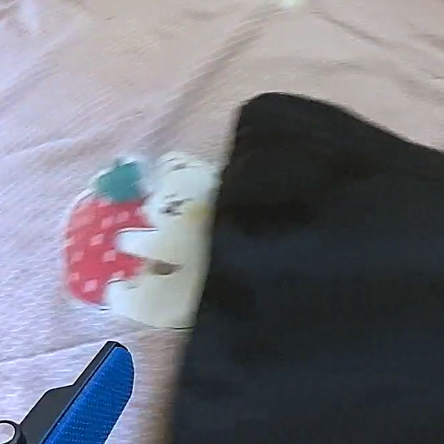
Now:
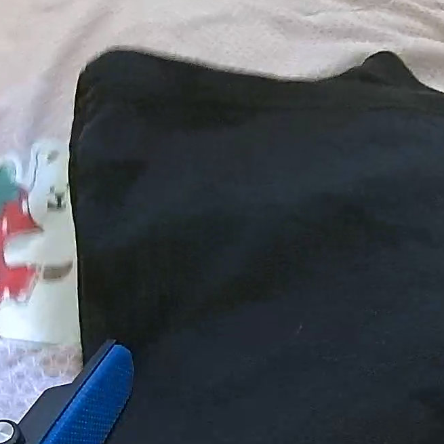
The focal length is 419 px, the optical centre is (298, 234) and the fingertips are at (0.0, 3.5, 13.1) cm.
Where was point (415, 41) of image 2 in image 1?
out of view
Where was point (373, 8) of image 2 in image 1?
out of view
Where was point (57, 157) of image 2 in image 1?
[184, 169]
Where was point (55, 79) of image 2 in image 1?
[198, 92]
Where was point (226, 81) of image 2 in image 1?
[360, 135]
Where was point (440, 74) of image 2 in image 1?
out of view
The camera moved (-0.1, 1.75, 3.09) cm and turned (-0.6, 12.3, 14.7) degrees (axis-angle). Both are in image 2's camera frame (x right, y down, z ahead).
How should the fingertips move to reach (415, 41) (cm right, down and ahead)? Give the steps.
Same point in image 1: out of view, so can't triangulate
Depth ≈ 25.1 cm
Right of the camera ≈ 7.9 cm
Down from the camera ≈ -12.9 cm
Offset = (right, down, depth) − fingertips = (7.9, -12.9, 25.1) − (0.0, 3.5, 13.1) = (7.9, -16.4, 12.0) cm
Between the fingers? no
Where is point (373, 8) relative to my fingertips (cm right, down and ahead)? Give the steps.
Same point in image 1: out of view, so can't triangulate
Depth ≈ 27.4 cm
Right of the camera ≈ 5.6 cm
Down from the camera ≈ -16.7 cm
Offset = (right, down, depth) − fingertips = (5.6, -16.7, 27.4) − (0.0, 3.5, 13.1) = (5.6, -20.2, 14.3) cm
Between the fingers? no
